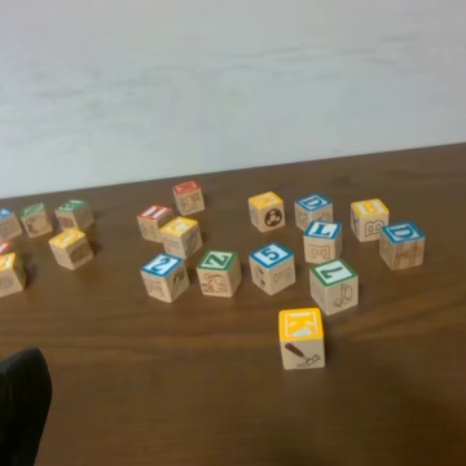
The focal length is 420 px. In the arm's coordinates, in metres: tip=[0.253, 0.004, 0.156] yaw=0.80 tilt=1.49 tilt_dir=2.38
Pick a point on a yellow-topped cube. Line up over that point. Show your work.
Yellow-topped cube: pixel (299, 321)
Spot straight below the gripper: below the image
Offset right in the image ≈ 0.014 m
Offset up in the image ≈ 0.163 m
Image right, in the arm's axes = (cos(yaw), sin(yaw)) = (cos(0.80), sin(0.80)) = (0.697, 0.717)
Image up, in the arm's axes = (-sin(yaw), cos(yaw)) = (-0.717, 0.697)
Move = offset right · image right + offset up · image up = 0.014 · (0.697, 0.717) + 0.163 · (-0.717, 0.697) = (-0.107, 0.124) m
Goal = tip + move = (0.253, 0.004) + (-0.107, 0.124) = (0.146, 0.128) m
Length of the move = √((-0.107)² + 0.124²) = 0.164 m
Lined up already (within 0.02 m)? 0.164 ≥ 0.02, so no
